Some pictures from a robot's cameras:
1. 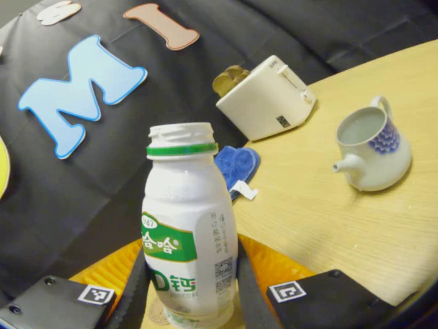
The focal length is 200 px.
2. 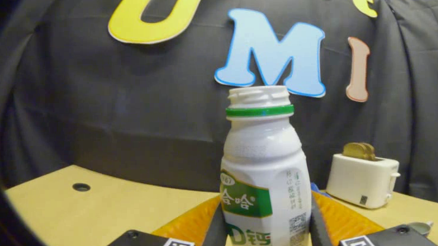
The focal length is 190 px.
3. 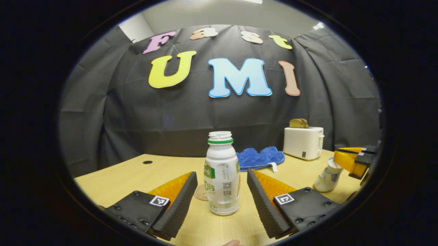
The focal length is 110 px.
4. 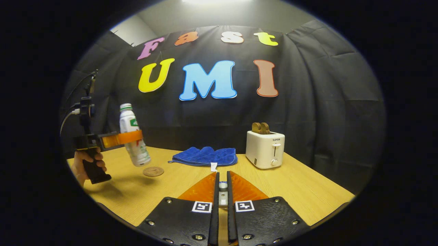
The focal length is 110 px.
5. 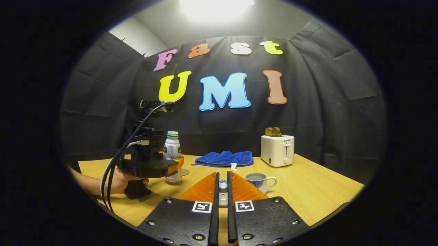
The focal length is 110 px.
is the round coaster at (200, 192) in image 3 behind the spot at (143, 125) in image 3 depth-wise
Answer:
no
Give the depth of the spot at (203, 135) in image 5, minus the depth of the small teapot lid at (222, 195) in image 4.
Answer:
67.3 cm
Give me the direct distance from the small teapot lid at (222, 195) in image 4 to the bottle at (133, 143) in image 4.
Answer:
24.0 cm
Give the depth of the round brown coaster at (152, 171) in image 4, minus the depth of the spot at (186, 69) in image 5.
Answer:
-47.6 cm
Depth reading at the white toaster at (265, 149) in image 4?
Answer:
38.9 cm
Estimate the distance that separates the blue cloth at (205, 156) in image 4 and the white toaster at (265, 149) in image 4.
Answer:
27.5 cm
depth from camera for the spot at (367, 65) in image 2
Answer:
65.2 cm
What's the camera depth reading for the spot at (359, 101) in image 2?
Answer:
64.2 cm
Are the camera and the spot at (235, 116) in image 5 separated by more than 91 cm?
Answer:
no
